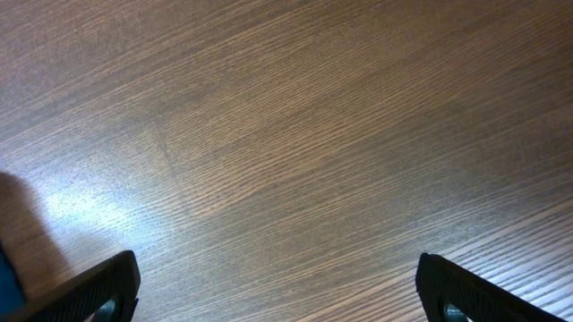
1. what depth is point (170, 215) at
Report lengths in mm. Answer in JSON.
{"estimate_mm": 268}
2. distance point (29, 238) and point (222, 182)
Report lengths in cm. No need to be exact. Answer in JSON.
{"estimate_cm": 20}
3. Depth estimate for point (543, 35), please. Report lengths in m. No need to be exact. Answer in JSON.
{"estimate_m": 0.25}
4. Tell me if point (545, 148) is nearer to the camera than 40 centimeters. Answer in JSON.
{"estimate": true}
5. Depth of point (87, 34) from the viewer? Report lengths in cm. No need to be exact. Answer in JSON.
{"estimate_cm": 28}
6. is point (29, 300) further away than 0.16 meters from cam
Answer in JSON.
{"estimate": true}
